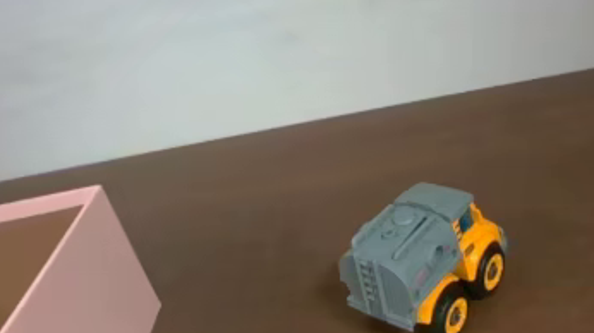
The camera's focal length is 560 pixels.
depth of the truck at <421, 261> (cm): 28
point <466, 141> → point <181, 19> length (cm): 32
